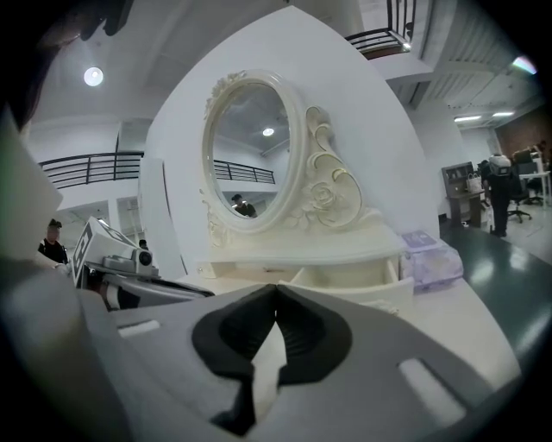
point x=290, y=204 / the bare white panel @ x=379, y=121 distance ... 0.32 m.
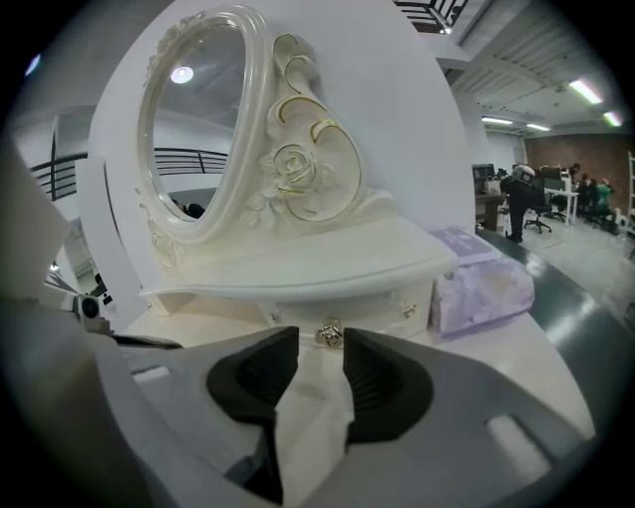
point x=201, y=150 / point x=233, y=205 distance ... 5.81 m.
